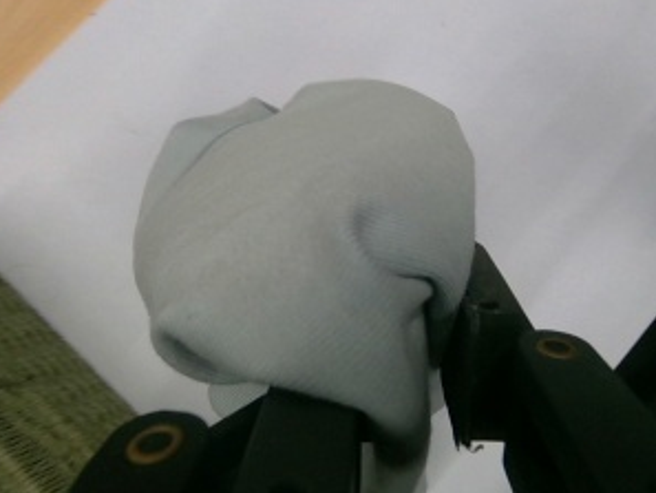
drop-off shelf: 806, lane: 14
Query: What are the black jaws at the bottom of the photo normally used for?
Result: Gripping and holding objects
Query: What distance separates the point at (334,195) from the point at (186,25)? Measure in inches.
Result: 15.1 inches
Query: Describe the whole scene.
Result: A bunched-up piece of grey fabric is by the black jaws of a gripper, above a plain white surface. A woven green-brown material shows at the lower left, and a light wood-coloured area shows in the top left corner.
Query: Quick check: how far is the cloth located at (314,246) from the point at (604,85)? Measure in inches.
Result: 15.4 inches
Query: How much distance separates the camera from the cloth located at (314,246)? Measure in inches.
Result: 2.8 inches
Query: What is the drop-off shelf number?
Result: 806
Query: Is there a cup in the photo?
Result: No, there is no cup in view.
